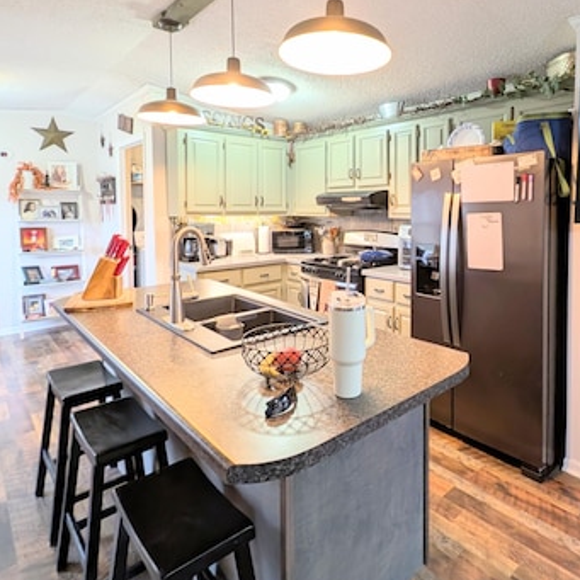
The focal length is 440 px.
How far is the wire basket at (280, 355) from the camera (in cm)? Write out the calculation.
Edges: (242, 355), (329, 355)
Actual size ≈ 28.1 cm
Size in the image = 329 - 242 = 87 px
Depth = focal length × actual size / size in the image = 440 × 28.1 / 87 = 142.1 cm
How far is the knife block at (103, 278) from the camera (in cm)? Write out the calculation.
Edges: (101, 257), (101, 300)
Actual size ≈ 23.2 cm
Size in the image = 300 - 257 = 43 px
Depth = focal length × actual size / size in the image = 440 × 23.2 / 43 = 237.4 cm
